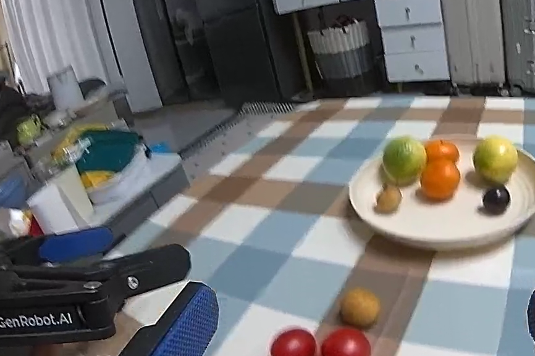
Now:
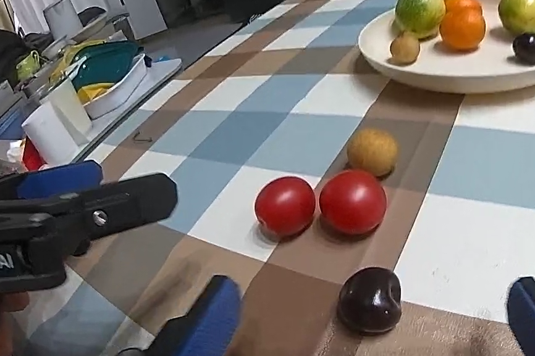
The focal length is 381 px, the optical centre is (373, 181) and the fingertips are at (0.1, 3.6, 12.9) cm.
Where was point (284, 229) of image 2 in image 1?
out of view
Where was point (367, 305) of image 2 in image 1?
out of view
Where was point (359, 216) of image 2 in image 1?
out of view
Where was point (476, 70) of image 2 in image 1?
[448, 229]
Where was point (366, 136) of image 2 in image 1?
[356, 297]
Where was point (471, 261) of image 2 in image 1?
out of view
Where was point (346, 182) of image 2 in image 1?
[341, 338]
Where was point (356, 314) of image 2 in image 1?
out of view
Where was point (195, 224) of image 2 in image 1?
[217, 352]
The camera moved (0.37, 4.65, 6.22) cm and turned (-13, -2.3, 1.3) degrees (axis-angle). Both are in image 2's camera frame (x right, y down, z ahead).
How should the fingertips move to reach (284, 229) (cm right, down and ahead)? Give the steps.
Same point in image 1: out of view, so can't triangulate
Depth ≈ 19.2 cm
Right of the camera = (x − centre x) × depth ÷ focal length = (284 − 373) × 19.2 ÷ 381 = -4.5 cm
Down from the camera = (y − centre y) × depth ÷ focal length = (229 − 181) × 19.2 ÷ 381 = 2.4 cm
From the fingertips = (right, down, depth) − fingertips = (-4.5, 2.4, 19.2) − (0.1, 3.6, 12.9) = (-4.6, -1.2, 6.3) cm
Would closing now pinch that exact spot? no
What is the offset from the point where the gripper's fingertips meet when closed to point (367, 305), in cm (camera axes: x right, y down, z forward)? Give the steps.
Same point in image 1: out of view, so can't triangulate
Depth ≈ 14.3 cm
Right of the camera = (x − centre x) × depth ÷ focal length = (367 − 373) × 14.3 ÷ 381 = -0.2 cm
Down from the camera = (y − centre y) × depth ÷ focal length = (305 − 181) × 14.3 ÷ 381 = 4.7 cm
From the fingertips = (right, down, depth) − fingertips = (-0.2, 4.7, 14.3) − (0.1, 3.6, 12.9) = (-0.3, 1.1, 1.4) cm
Would closing now pinch that exact spot? maybe
